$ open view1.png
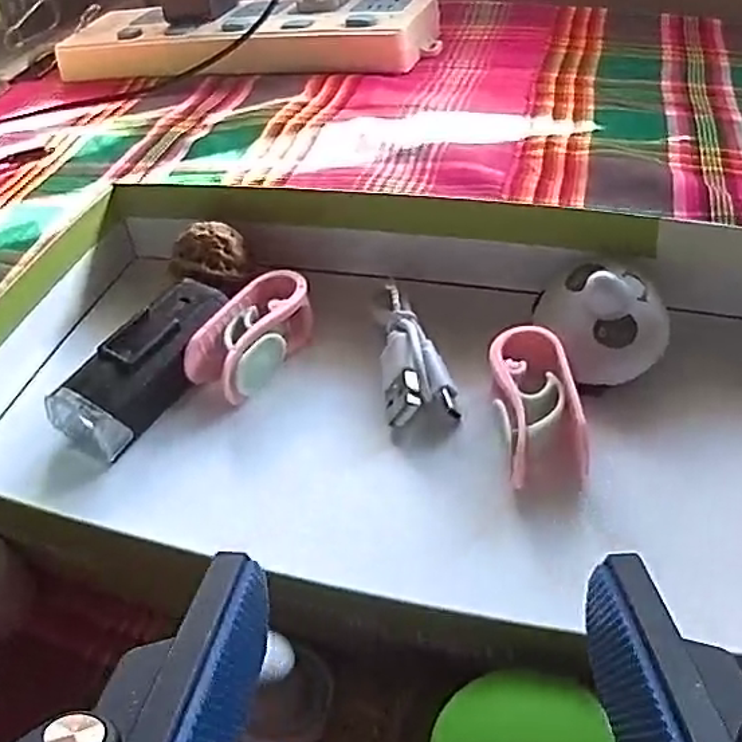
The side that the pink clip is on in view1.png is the right.
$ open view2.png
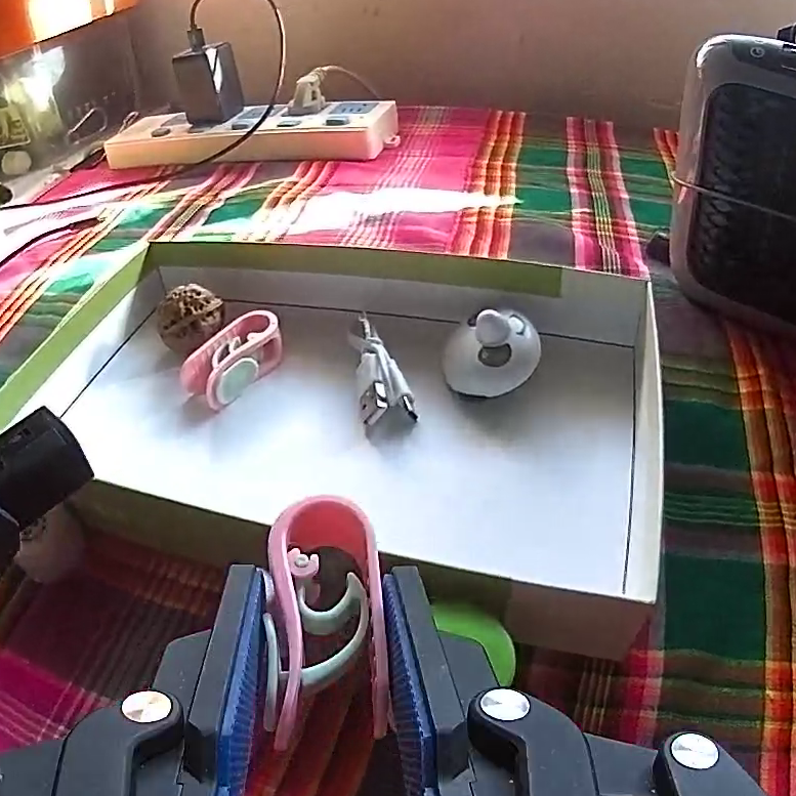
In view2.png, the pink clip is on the left.
